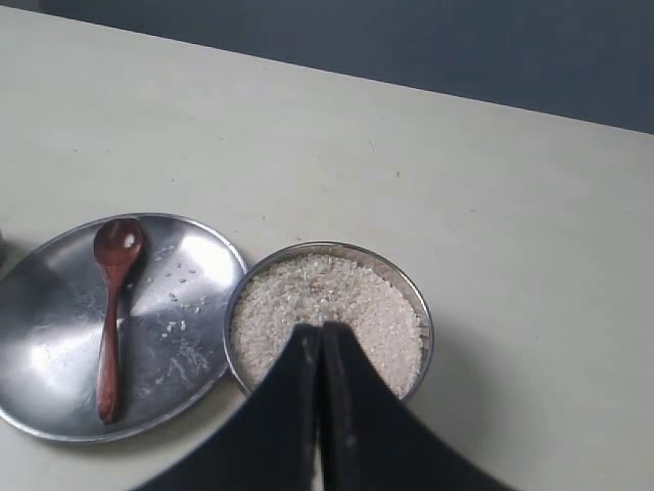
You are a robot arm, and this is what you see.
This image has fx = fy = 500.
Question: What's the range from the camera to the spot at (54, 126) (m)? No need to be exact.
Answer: 0.56 meters.

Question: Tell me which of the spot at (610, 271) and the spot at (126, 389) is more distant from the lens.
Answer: The spot at (610, 271).

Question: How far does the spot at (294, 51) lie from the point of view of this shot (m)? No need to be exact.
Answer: 0.93 meters.

